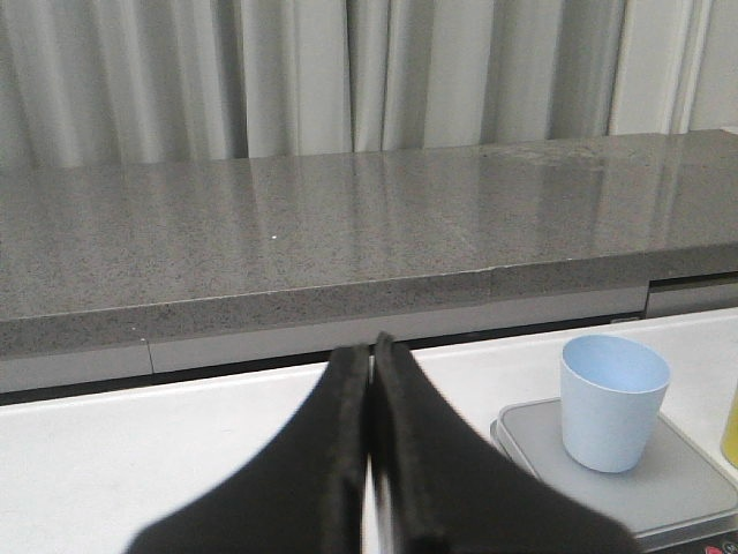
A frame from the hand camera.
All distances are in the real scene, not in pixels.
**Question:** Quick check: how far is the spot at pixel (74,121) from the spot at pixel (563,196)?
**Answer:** 88.2 cm

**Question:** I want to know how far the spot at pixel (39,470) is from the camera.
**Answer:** 49.6 cm

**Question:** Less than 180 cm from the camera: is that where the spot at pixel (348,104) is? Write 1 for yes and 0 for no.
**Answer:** 1

